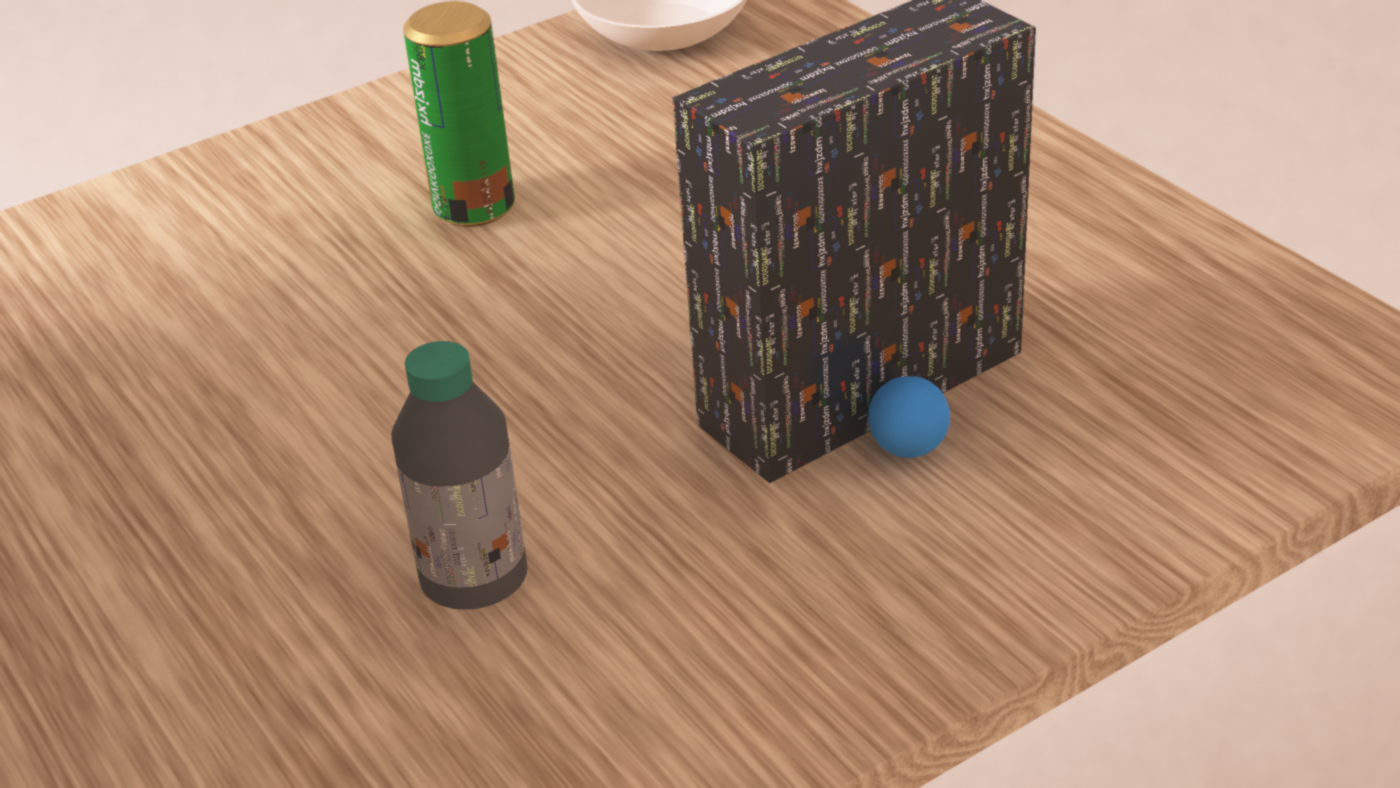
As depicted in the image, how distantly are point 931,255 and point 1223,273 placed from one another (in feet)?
0.764

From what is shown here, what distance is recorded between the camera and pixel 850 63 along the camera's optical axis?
988 mm

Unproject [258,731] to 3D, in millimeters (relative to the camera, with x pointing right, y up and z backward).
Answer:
(-204, -156, -933)

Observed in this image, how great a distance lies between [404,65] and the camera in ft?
9.911

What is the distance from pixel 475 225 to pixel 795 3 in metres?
0.359

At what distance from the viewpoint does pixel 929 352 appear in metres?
1.080

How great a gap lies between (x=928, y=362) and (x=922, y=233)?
0.278 feet

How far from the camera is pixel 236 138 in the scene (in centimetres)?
138.0

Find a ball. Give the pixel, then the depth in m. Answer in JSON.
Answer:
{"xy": [909, 416], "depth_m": 1.035}

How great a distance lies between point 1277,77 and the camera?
9.303 ft

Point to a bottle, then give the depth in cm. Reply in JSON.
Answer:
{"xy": [457, 482], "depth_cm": 94.2}

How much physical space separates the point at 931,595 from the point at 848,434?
0.125 metres

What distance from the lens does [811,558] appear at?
100.5 centimetres

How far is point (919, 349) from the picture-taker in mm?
1074

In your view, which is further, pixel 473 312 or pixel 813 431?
pixel 473 312

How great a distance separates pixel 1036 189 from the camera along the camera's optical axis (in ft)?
4.158

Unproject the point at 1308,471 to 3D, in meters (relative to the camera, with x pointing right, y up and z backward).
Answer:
(0.313, -0.040, -1.035)

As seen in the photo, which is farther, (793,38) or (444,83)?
(793,38)

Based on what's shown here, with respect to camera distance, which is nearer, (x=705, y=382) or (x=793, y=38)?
(x=705, y=382)
